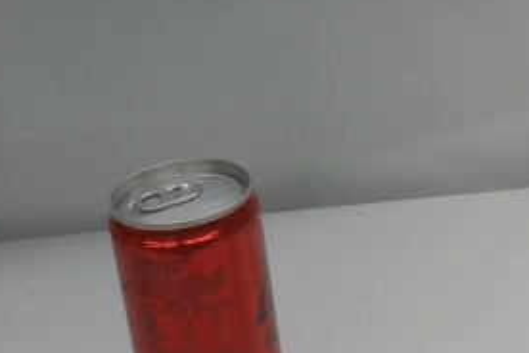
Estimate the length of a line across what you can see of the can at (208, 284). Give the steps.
True size ~ 5.2 cm
Edge pixels: (123, 297), (269, 276)
Size in the image = sqrt((269 - 123)**2 + (297 - 276)**2) = 148 px
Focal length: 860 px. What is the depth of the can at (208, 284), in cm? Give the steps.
Depth = focal length * true size / size in the image = 860 * 5.2 / 148 = 30.2 cm
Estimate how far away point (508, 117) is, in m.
0.603
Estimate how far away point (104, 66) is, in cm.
60.1
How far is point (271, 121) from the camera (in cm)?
60.9
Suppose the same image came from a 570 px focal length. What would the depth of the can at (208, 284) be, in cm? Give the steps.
Depth = focal length * true size / size in the image = 570 * 5.2 / 148 = 20.0 cm
